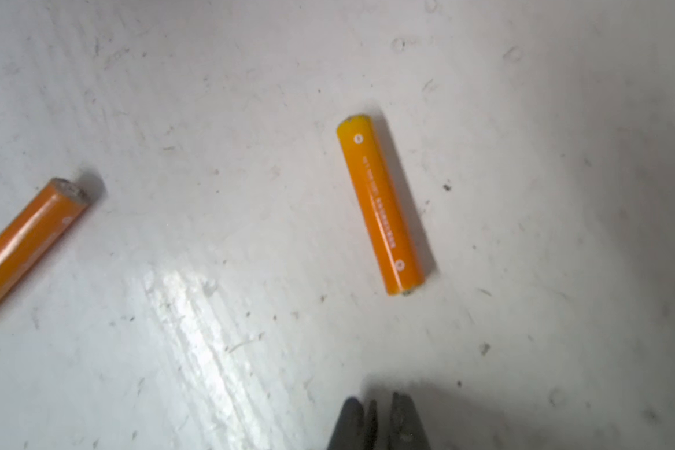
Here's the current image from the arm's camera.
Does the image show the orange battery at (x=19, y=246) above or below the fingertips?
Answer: above
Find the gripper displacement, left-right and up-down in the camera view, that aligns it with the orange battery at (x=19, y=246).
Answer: 9.3 centimeters left, 3.0 centimeters up
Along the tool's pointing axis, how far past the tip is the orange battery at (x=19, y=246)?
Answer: 2.5 centimeters
